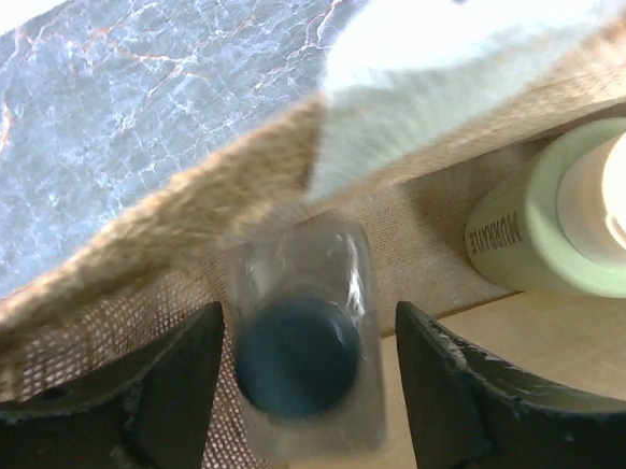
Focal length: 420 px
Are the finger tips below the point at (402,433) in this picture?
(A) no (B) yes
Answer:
(A) no
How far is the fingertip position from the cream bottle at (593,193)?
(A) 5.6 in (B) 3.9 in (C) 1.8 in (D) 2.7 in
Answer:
(B) 3.9 in
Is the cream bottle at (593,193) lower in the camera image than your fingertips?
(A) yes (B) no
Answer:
(B) no
